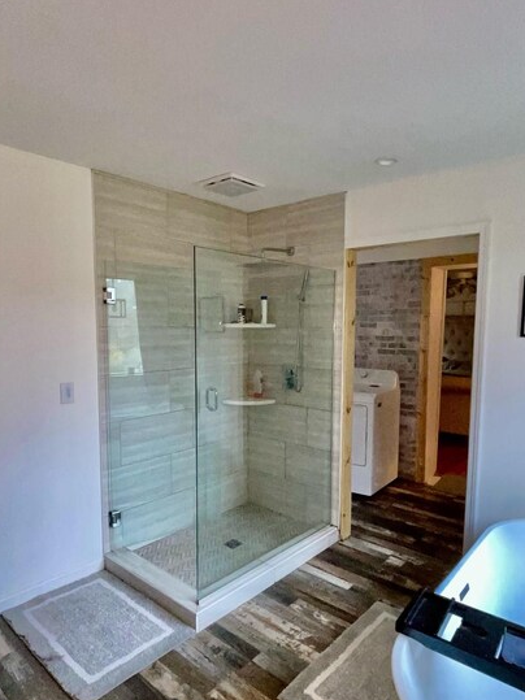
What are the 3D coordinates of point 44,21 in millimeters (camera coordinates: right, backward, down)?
(-650, -1409, -971)

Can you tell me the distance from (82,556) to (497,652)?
2372 mm

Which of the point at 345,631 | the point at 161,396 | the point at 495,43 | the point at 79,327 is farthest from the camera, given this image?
the point at 161,396

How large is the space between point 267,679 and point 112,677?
70 centimetres

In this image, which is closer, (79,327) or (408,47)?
(408,47)

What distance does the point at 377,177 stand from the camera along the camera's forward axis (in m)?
2.92

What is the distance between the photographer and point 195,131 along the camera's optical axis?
222cm

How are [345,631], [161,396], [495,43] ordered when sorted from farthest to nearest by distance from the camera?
[161,396] > [345,631] > [495,43]

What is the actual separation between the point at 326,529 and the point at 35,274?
8.60ft

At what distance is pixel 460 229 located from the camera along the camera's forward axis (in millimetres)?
2740

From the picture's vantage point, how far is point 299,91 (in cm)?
184

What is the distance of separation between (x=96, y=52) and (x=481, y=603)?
2.67m

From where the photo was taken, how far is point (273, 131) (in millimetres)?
2216

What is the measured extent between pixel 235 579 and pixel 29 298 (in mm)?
2013

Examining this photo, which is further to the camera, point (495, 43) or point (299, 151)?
point (299, 151)

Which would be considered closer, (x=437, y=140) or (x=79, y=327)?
(x=437, y=140)

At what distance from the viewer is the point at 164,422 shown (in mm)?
3285

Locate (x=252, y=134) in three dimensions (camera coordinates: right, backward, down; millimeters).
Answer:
(-51, -2252, -1023)

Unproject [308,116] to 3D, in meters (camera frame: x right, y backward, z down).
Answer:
(0.20, -2.05, -1.01)

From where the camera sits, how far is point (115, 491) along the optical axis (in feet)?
9.83

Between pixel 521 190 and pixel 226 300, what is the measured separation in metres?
1.91

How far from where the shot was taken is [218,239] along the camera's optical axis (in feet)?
11.9

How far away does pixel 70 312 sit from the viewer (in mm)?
2715
